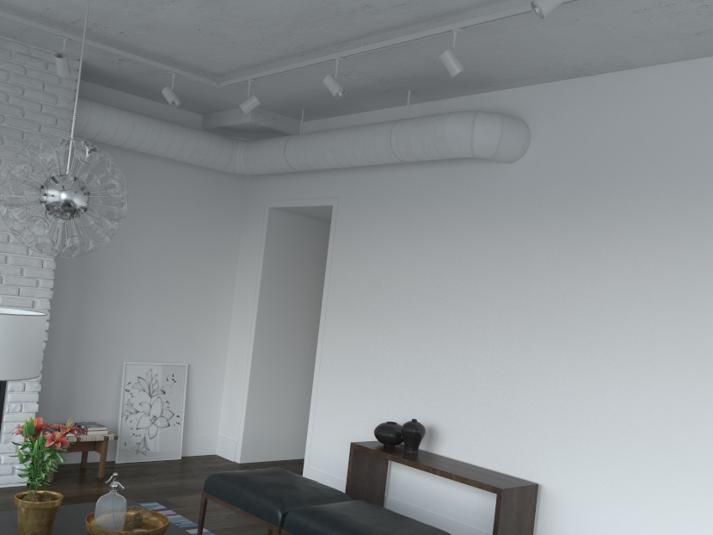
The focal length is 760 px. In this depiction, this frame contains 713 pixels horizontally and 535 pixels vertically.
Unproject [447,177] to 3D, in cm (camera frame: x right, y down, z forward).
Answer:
(68, -66, 566)

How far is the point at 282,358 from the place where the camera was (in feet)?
24.6

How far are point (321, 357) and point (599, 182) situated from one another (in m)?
2.84

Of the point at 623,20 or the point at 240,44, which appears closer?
the point at 623,20

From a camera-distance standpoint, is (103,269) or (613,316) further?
(103,269)

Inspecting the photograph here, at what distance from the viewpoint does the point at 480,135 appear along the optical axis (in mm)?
5025

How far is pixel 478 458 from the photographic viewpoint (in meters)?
5.14

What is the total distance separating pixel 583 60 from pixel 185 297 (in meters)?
4.23

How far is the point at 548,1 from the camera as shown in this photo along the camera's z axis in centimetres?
317

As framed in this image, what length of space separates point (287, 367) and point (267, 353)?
0.29m

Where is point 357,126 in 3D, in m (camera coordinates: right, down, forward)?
(0.01, -1.09, 5.93)

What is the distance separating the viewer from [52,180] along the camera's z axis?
3.27 metres

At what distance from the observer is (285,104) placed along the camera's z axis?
6.49 meters

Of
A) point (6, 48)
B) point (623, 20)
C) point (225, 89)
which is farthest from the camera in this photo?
point (225, 89)

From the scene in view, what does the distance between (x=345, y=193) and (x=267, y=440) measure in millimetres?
2597

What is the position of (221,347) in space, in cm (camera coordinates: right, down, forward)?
(-132, 78, 748)

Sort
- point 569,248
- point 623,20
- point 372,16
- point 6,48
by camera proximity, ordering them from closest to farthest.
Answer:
point 623,20 → point 372,16 → point 569,248 → point 6,48

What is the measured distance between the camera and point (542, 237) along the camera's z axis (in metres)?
4.98

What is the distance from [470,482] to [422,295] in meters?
1.55

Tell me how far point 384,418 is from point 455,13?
121 inches

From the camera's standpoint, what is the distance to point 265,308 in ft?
24.0

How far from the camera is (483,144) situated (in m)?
5.05

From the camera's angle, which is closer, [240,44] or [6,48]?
[240,44]
